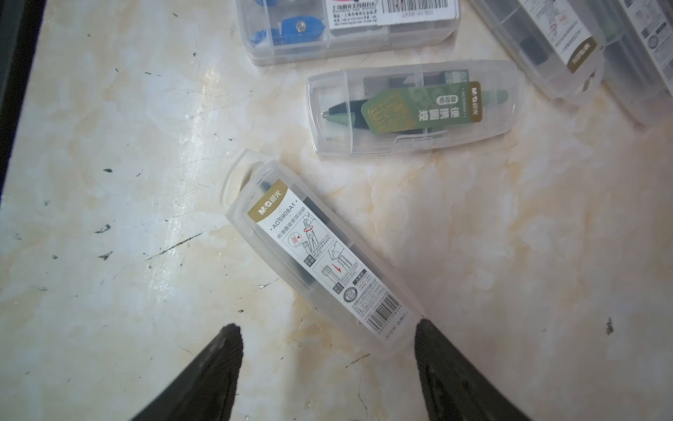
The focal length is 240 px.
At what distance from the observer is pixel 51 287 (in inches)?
5.14

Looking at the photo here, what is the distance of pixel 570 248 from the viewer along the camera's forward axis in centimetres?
17.8

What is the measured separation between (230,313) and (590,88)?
273 millimetres

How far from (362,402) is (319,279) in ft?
0.31

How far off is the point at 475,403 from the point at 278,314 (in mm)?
115

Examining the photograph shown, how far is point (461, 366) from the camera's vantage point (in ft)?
0.23

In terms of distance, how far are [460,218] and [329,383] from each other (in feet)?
0.45

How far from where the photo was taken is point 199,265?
141 mm

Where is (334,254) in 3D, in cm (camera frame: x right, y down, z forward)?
(0.3, 2.7, 13.5)

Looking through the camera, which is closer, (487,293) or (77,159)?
(77,159)

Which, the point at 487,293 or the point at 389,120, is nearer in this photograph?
the point at 389,120

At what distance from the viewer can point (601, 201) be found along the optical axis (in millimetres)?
180

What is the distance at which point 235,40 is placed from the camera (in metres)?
0.14

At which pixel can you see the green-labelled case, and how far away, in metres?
(419, 106), 0.139 metres

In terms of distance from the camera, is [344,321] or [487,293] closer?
[344,321]

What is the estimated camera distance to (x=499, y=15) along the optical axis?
5.80 inches

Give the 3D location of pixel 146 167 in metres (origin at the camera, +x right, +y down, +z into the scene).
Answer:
(-0.104, -0.019, 0.134)

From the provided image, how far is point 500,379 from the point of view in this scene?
0.575 ft
